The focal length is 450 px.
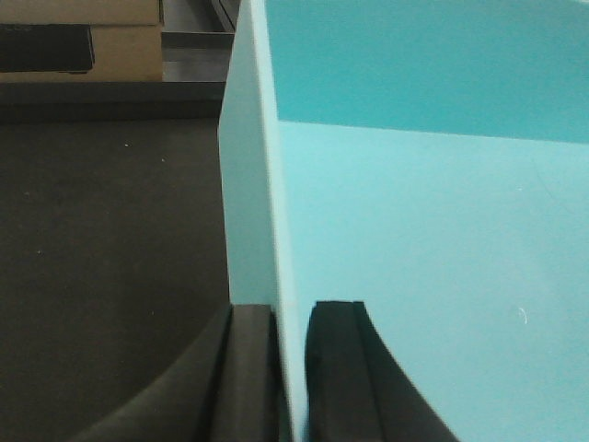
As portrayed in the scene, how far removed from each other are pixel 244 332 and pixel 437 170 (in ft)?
0.626

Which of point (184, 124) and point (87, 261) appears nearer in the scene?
point (87, 261)

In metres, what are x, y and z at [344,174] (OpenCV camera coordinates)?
(0.032, -0.015, 0.241)

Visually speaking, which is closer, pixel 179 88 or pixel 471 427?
pixel 471 427

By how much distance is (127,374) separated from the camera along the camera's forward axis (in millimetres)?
497

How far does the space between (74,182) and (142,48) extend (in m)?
0.228

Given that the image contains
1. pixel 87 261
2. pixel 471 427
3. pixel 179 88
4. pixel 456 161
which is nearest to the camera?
pixel 471 427

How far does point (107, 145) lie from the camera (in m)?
0.771

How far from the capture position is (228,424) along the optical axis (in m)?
0.072

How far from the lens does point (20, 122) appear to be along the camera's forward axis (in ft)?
2.467

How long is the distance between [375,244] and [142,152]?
629mm

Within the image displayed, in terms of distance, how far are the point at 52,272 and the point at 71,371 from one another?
0.143m

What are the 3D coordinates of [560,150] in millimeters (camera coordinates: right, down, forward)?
(175, -33, 292)

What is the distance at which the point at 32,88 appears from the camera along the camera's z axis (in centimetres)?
70.4

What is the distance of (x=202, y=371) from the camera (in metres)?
0.081

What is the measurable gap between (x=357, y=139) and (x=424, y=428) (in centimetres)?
19.8

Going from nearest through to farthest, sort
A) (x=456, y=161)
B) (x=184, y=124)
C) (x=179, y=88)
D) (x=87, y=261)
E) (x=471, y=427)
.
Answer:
1. (x=471, y=427)
2. (x=456, y=161)
3. (x=87, y=261)
4. (x=179, y=88)
5. (x=184, y=124)

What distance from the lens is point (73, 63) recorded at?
68.3cm

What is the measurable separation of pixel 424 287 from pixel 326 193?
0.068 meters

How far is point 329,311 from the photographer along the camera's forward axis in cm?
9.9

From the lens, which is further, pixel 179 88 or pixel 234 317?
pixel 179 88

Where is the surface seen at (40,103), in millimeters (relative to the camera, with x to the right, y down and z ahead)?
(-389, -157, 729)

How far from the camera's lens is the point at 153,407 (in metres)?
0.071
